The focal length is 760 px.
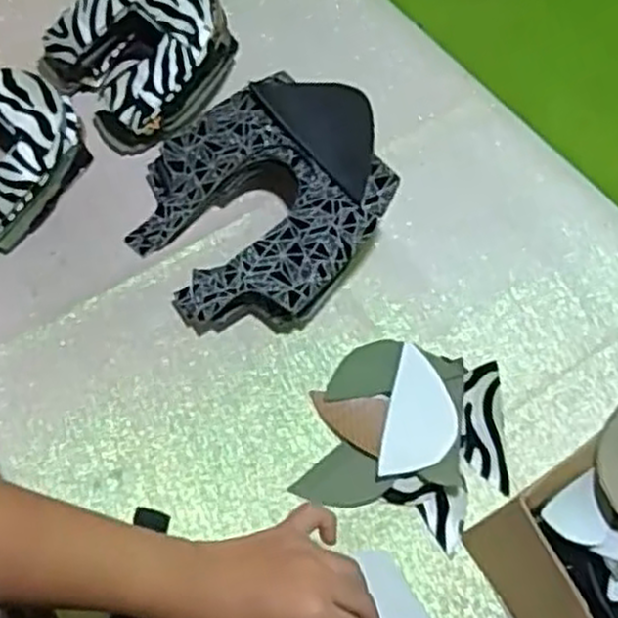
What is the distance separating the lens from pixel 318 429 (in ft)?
1.973

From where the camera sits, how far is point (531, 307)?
69.3 cm

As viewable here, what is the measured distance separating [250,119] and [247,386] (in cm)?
22.9

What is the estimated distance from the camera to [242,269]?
1.982 feet

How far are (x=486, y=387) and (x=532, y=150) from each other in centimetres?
26.4

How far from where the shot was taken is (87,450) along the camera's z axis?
563mm

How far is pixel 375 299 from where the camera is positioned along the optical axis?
665mm

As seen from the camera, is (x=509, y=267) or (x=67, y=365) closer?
(x=67, y=365)

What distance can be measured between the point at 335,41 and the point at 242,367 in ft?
1.241

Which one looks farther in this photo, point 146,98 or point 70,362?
point 146,98

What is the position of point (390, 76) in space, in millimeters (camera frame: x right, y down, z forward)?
(82, -241, 784)

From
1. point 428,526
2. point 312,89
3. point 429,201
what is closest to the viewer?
point 428,526

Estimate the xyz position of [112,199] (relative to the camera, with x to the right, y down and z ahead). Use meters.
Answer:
(-0.180, -0.100, 0.669)

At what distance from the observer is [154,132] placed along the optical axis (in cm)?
68.6

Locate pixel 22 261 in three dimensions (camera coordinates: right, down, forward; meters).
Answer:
(-0.249, -0.040, 0.626)

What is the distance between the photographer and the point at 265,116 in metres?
0.647

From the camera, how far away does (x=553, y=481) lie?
50.0cm

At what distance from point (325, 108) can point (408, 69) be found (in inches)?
7.37

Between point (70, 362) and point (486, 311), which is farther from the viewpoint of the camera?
point (486, 311)

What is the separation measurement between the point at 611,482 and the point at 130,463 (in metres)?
0.319

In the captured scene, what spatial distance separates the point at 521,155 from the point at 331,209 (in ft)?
0.808

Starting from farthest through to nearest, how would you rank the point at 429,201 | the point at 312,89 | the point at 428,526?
the point at 429,201 → the point at 312,89 → the point at 428,526

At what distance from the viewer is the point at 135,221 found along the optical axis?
0.653 meters
